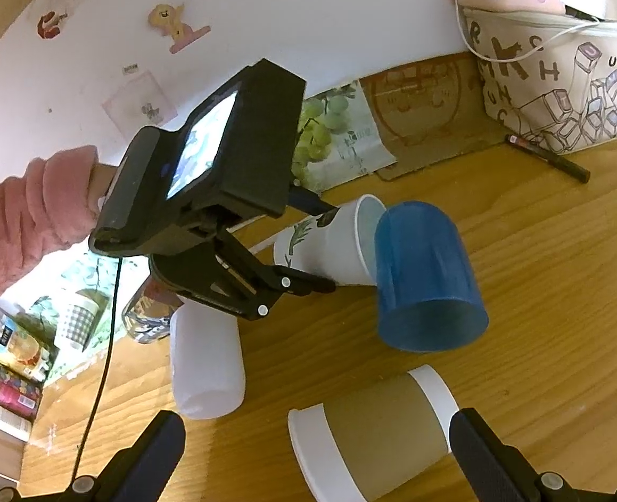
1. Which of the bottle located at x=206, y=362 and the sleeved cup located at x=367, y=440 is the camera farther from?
The bottle
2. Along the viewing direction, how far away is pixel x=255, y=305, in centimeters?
Approximately 21 centimeters
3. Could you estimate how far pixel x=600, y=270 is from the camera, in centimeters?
Approximately 19 centimeters
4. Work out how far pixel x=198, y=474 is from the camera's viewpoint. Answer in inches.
Approximately 9 inches
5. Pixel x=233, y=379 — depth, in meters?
Approximately 0.23 meters
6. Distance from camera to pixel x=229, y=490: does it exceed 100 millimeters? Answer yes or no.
Yes
